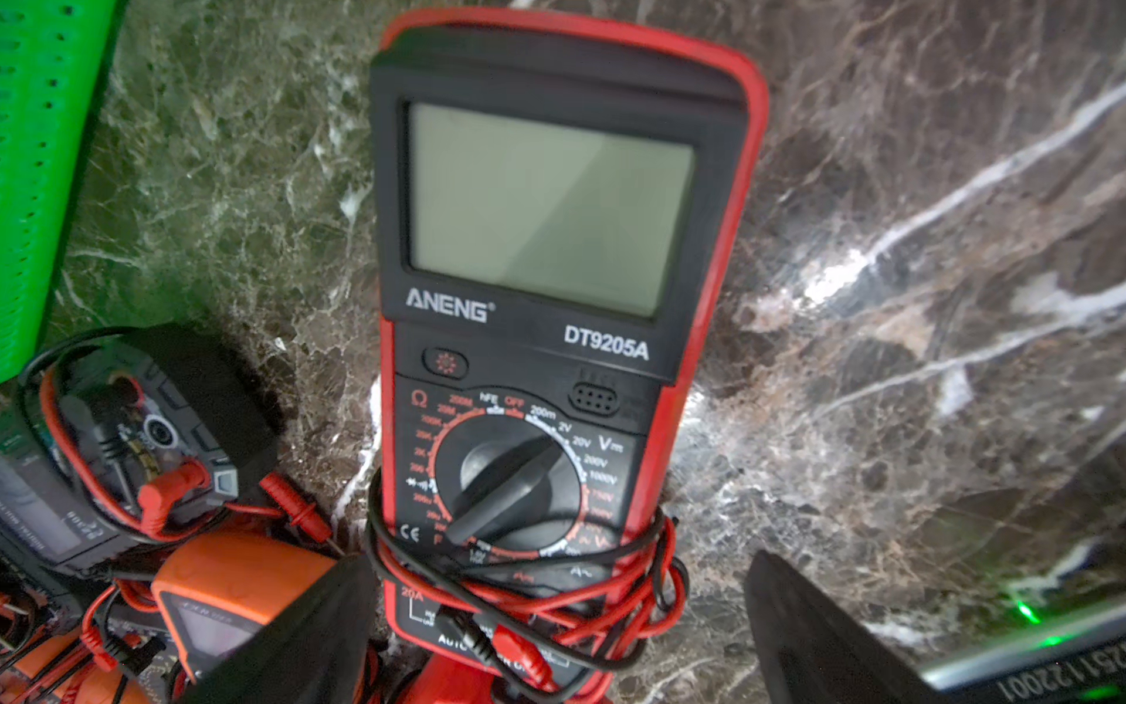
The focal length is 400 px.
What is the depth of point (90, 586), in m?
0.23
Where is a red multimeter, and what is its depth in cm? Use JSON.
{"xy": [569, 138], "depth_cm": 7.7}
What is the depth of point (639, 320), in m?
0.09
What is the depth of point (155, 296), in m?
0.17
